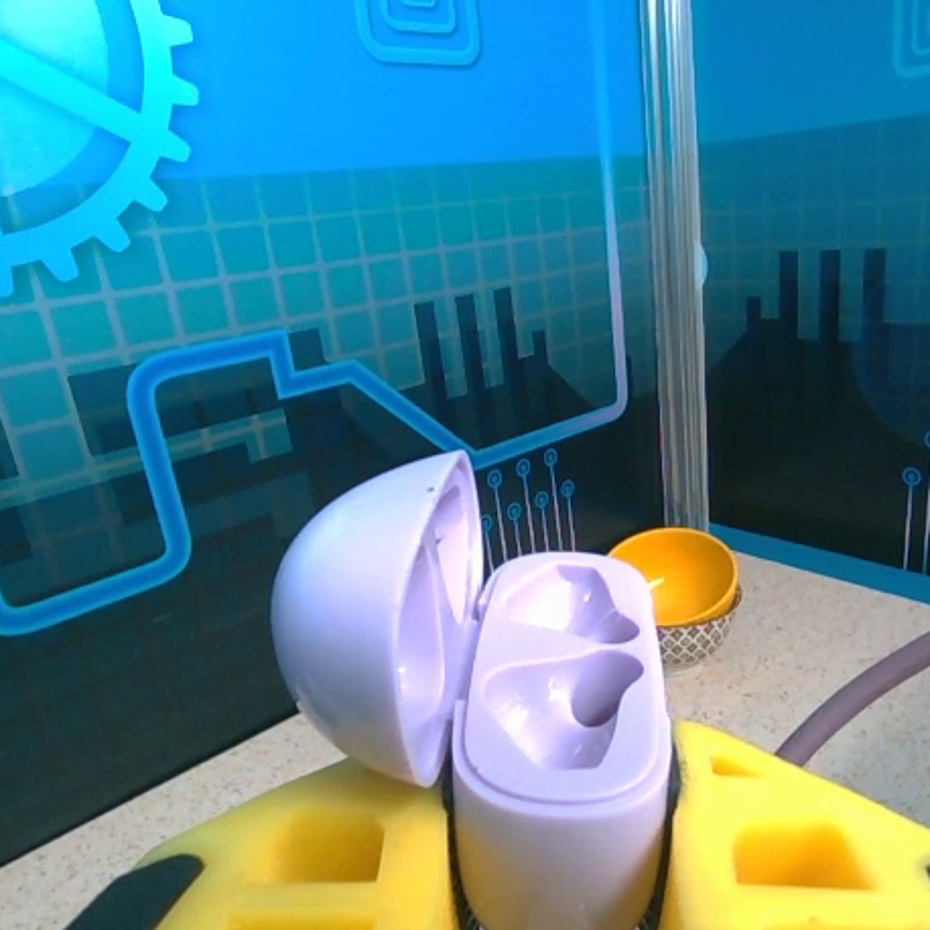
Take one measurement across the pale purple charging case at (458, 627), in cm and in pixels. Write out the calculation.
True size ~ 4.4 cm
Edge pixels: (345, 493), (657, 865)
Size in pixels = sqrt((657 - 345)**2 + (865 - 493)**2) = 486 px
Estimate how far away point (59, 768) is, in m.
0.52
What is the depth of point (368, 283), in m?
0.62
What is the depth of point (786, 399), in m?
0.81
